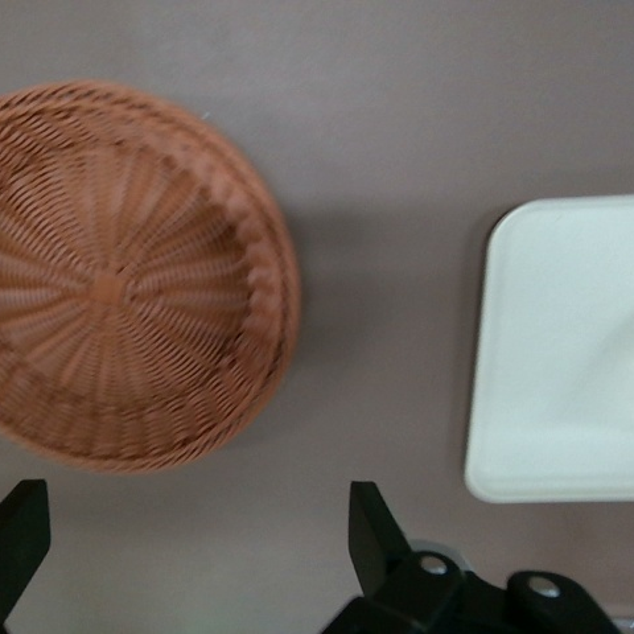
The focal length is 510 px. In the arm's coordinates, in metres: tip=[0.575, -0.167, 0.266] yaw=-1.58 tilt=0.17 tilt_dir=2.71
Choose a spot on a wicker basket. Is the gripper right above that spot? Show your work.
Wicker basket: pixel (101, 283)
Spot straight below the gripper: (245, 291)
Error right in the image ≈ -0.115 m
Error up in the image ≈ 0.005 m
Image right, in the arm's axes = (cos(yaw), sin(yaw)) = (cos(-1.58), sin(-1.58)) = (-0.009, -1.000)
Image up, in the arm's axes = (-sin(yaw), cos(yaw)) = (1.000, -0.009)
Move = error right · image right + error up · image up = -0.115 · (-0.009, -1.000) + 0.005 · (1.000, -0.009) = (0.006, 0.115) m
Goal = tip + move = (0.575, -0.167) + (0.006, 0.115) = (0.581, -0.052) m
Distance to move = √(0.006² + 0.115²) = 0.115 m
Lined up (within 0.02 m)? 0.115 ≥ 0.02, so no
